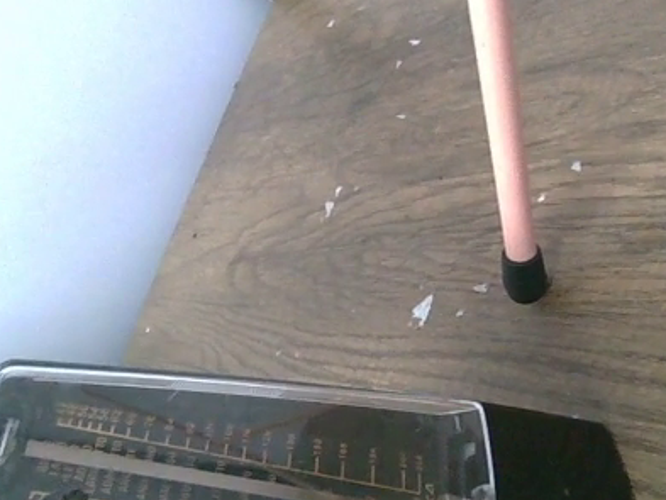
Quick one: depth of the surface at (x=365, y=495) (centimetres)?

17.2 cm

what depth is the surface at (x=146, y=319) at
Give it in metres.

0.750 m

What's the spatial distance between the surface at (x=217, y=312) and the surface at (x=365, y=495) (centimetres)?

43.8 cm

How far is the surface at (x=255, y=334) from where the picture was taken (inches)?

20.4 in

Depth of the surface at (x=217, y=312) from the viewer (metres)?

0.597 m

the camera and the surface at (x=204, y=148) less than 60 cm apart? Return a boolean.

false

